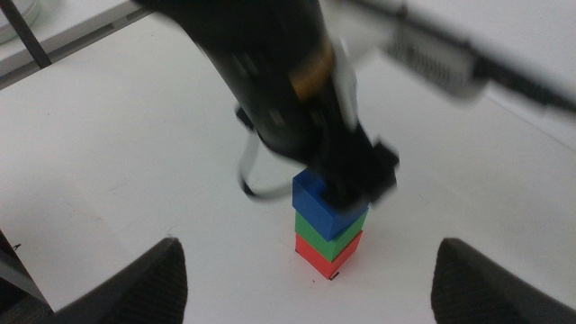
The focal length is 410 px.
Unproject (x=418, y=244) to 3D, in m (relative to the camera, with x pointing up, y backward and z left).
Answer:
(-0.097, -0.475, -0.152)

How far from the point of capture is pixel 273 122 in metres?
0.225

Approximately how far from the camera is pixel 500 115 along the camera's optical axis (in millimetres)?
586

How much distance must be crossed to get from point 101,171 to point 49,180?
0.062 meters

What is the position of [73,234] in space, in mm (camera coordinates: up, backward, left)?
(-85, -475, 249)

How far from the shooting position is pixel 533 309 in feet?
0.259

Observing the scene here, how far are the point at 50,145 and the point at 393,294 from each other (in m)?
0.472

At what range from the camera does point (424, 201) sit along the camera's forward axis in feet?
1.664

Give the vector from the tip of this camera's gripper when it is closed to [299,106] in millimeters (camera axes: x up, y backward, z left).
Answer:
(61, -98, 1)

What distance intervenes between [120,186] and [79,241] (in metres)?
0.078

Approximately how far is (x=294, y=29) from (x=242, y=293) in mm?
330

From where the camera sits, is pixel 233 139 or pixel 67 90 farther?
pixel 67 90

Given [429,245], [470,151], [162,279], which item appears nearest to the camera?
[162,279]

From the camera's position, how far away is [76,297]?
1.430 feet

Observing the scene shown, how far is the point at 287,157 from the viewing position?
0.833ft

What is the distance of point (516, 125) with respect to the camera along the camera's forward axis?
0.576 meters

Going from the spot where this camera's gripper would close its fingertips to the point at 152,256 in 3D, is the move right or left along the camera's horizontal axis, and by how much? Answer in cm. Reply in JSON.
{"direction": "left", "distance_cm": 4.0}

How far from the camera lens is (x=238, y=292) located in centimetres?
43.9

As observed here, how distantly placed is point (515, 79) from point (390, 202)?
306 mm

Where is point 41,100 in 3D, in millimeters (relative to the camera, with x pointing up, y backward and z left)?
(87, -588, 354)

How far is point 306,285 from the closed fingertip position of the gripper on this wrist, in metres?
0.341

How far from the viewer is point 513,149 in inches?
21.83

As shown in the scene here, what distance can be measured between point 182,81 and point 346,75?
17.05 inches

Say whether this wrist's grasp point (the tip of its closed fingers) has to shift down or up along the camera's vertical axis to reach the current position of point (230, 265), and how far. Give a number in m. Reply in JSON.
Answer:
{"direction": "down", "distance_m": 0.085}

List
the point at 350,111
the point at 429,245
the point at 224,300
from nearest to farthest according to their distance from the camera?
the point at 350,111, the point at 224,300, the point at 429,245

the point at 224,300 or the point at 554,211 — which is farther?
the point at 554,211

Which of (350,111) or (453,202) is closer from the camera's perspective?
(350,111)
